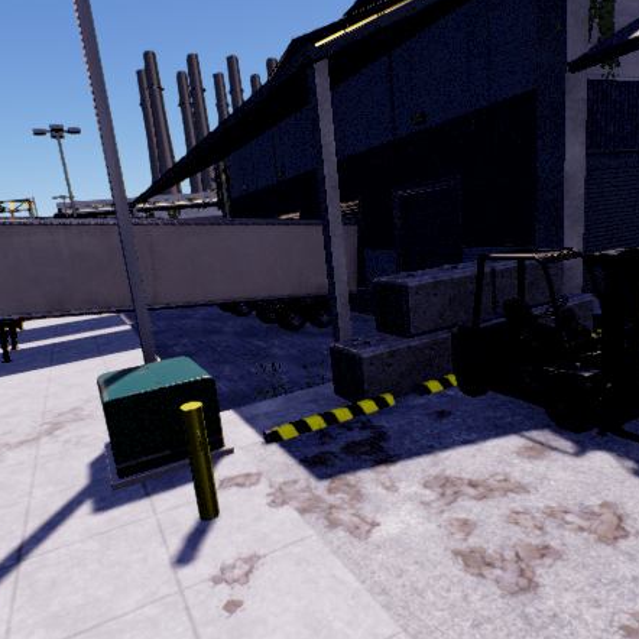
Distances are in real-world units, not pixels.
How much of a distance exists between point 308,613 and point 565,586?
198cm

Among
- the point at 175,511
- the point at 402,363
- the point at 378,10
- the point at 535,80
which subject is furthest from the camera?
the point at 378,10

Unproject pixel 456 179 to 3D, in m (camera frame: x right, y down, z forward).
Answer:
(3.90, -3.98, 13.70)

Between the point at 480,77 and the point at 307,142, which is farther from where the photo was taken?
the point at 307,142

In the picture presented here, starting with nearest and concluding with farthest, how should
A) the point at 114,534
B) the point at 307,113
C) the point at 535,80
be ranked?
the point at 114,534 < the point at 535,80 < the point at 307,113

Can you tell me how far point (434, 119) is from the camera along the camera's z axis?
13620 millimetres

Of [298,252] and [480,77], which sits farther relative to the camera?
[298,252]

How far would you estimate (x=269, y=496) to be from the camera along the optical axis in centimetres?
484

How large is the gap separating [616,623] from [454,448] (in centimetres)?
269

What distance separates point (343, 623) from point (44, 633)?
7.35ft

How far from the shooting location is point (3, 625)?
338 centimetres

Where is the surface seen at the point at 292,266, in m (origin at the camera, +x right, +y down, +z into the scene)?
(-0.99, -1.86, 16.68)

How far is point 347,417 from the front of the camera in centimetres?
700

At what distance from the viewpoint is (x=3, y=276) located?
12.5 metres

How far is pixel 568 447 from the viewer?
5.59 meters

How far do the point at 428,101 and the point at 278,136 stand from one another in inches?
412

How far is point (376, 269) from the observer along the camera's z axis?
56.9ft

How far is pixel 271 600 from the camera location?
11.2 feet

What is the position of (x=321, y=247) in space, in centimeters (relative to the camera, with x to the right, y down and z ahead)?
(4, -259, 1715)

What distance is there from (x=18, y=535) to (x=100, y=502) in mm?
814

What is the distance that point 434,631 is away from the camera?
10.6 ft

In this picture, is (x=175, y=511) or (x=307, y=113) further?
(x=307, y=113)

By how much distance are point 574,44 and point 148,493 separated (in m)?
11.6
